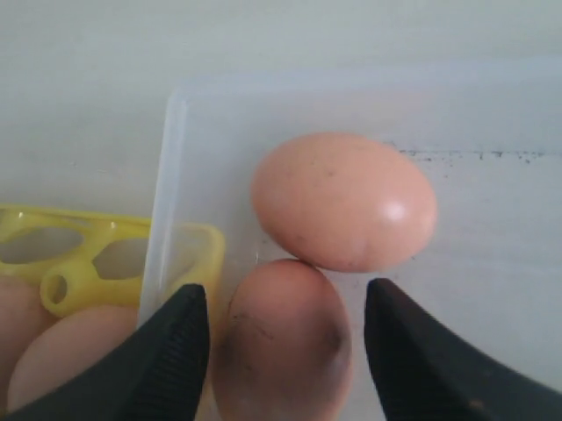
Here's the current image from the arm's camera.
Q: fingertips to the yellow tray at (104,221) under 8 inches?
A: Yes.
